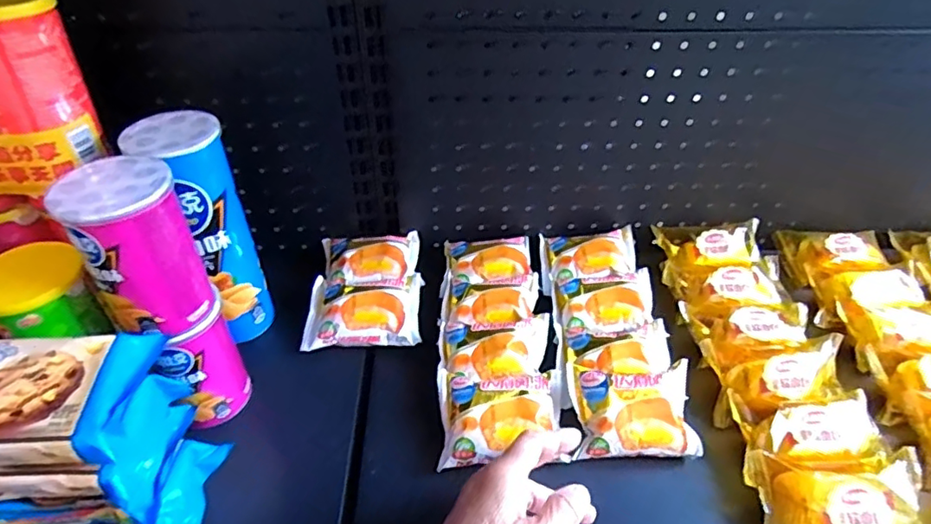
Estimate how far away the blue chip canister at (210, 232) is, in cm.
50.5
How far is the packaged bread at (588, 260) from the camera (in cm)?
60.2
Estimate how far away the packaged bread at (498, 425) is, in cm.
45.9
